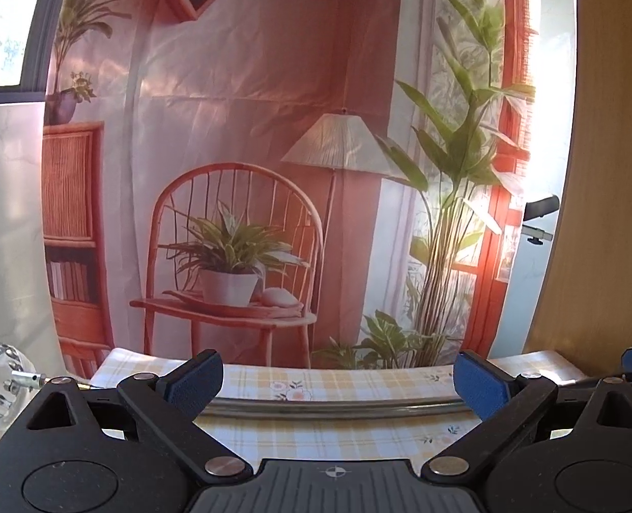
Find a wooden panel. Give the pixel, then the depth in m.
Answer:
[619,175], 0.600 m

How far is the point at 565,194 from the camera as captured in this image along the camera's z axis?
2.286 feet

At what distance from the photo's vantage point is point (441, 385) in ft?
1.964

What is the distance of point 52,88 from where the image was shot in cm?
70.4

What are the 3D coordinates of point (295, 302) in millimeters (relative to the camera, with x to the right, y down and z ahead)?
(-48, 109, 898)

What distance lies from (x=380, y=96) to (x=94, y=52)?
0.683 metres

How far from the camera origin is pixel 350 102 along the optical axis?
2.523 feet

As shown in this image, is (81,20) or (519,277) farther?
(519,277)

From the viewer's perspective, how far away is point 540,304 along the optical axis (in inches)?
30.14

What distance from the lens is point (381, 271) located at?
88.6 cm

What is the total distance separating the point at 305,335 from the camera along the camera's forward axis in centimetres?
92.3

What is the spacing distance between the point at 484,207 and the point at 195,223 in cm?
67.6

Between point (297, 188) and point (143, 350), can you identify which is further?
point (143, 350)

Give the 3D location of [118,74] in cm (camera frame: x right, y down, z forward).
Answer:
(-45.4, -41.5, 71.3)

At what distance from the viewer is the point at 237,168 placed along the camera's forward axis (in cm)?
79.6

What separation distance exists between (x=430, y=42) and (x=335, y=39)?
0.709 ft

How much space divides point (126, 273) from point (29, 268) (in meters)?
0.462

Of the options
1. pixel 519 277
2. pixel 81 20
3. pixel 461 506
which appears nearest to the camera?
pixel 461 506

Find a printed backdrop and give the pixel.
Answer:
(293, 175)
